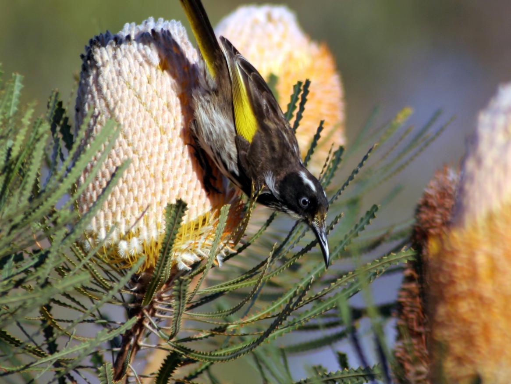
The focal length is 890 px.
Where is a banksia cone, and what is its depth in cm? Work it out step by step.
Location: (151, 145)
Opposite edges: (131, 24), (178, 267)
Apparent size = √((178 - 131)² + (267 - 24)²) = 248 px
Physical size ≈ 9.8 cm
Distance = focal length × physical size / apparent size = 890 × 9.8 / 248 = 35.2 cm
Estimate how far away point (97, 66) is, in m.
0.351
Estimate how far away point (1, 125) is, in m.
0.310
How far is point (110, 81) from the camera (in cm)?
34.8
